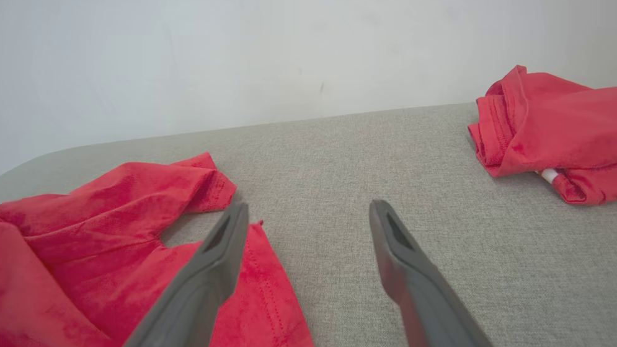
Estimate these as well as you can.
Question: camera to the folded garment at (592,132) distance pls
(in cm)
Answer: 20.6 cm

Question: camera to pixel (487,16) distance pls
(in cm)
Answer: 48.1 cm

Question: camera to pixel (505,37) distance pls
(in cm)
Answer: 48.8 cm

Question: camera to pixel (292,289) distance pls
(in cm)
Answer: 17.3 cm

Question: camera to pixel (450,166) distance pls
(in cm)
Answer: 26.3 cm

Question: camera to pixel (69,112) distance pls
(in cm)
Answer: 71.6 cm

